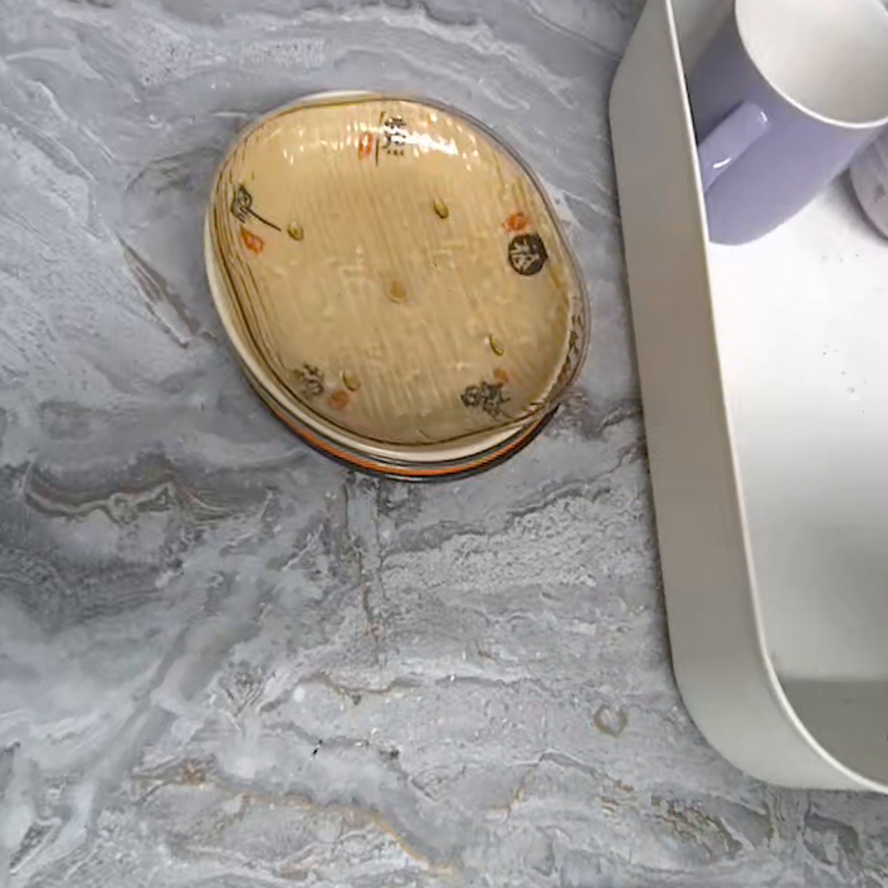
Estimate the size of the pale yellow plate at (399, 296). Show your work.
Actual size ≈ 15.3 cm
Edges: (320, 96), (469, 468)
Apparent size = √((469 − 320)² + (468 − 96)²) = 401 px
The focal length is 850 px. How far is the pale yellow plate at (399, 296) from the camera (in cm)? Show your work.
Depth = focal length × actual size ÷ apparent size = 850 × 15.3 ÷ 401 = 32.4 cm
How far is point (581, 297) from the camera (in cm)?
35.0
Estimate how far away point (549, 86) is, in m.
0.434
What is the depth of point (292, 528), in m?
0.330
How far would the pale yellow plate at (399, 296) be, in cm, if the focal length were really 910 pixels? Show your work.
Depth = focal length × actual size ÷ apparent size = 910 × 15.3 ÷ 401 = 34.7 cm
